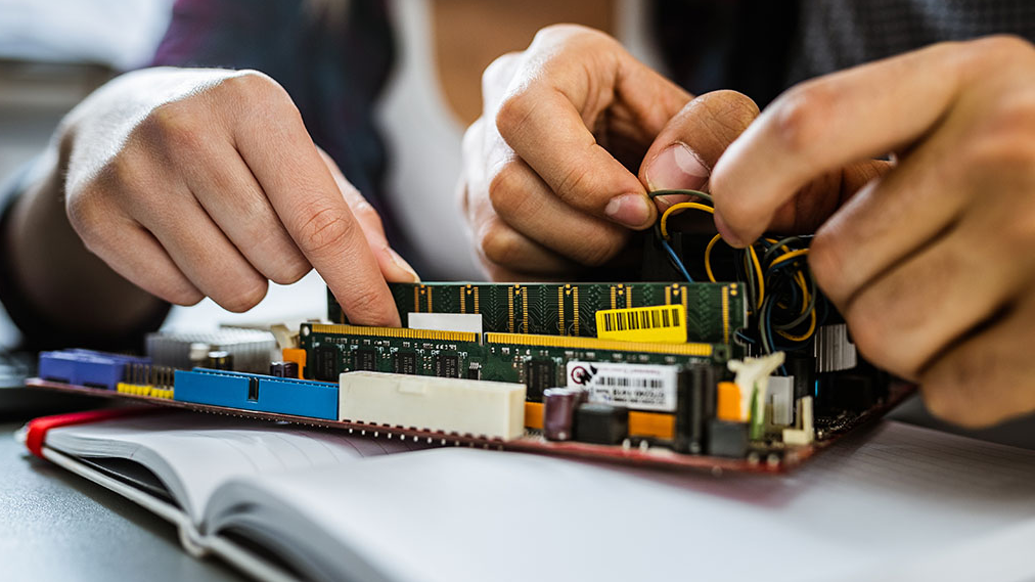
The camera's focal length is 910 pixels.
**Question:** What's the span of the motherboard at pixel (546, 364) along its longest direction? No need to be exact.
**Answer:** 27 centimeters.

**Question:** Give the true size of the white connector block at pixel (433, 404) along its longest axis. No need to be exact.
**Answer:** 5 centimeters.

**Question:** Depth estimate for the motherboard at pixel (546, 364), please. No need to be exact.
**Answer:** 28 centimeters.

